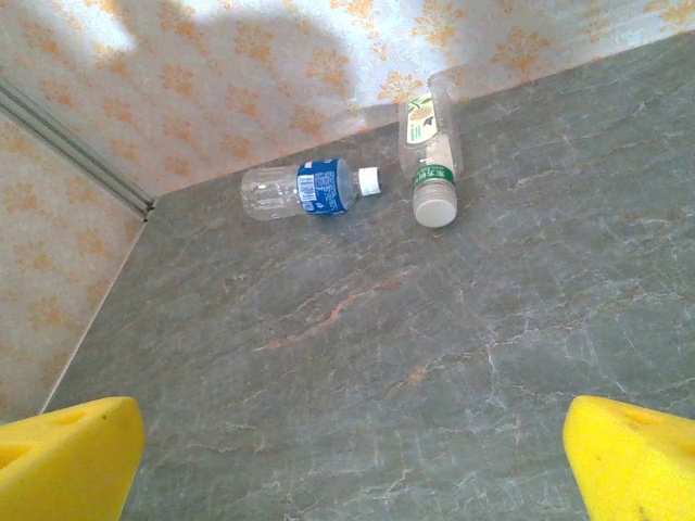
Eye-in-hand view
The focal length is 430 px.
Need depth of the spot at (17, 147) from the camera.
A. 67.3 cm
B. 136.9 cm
A. 67.3 cm
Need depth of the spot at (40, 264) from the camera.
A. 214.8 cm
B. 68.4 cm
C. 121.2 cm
B. 68.4 cm
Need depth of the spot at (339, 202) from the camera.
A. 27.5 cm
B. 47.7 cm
B. 47.7 cm
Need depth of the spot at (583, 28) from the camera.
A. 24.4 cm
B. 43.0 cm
B. 43.0 cm
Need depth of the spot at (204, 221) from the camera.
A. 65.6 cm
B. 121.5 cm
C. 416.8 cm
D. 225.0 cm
A. 65.6 cm
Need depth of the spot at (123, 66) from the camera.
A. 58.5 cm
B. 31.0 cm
A. 58.5 cm
